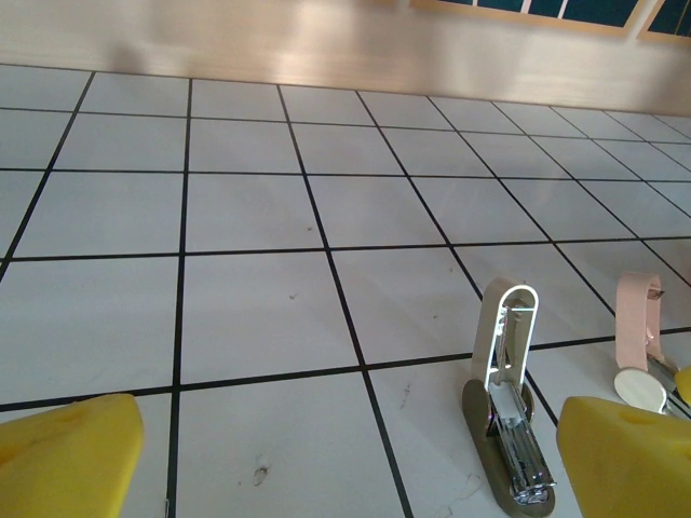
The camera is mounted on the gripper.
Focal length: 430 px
[request] What's the camera depth reading for the spot at pixel 654,287?
[reply] It's 9.4in away.
[request] Give me the depth of the spot at pixel 481,136.
[reply] The spot at pixel 481,136 sits about 19.9in away.
[request] how far away is the spot at pixel 63,350 from the camera in this shot
[reply] 8.6in from the camera.
[request] How far is the spot at pixel 251,353 from where the picture was taken?
[reply] Estimated at 9.3in.
[request] distance camera the spot at pixel 397,128
[reply] Around 18.9in.
[request] Check: the spot at pixel 502,419 nearer than 20in to camera? Reply YES or NO.
[reply] YES.
[request] What is the true 3D distance from the spot at pixel 481,136 to the spot at pixel 63,350?
[reply] It's about 18.3in.
[request] What distance is the spot at pixel 309,379 from the camera at?
[reply] Maybe 9.1in.
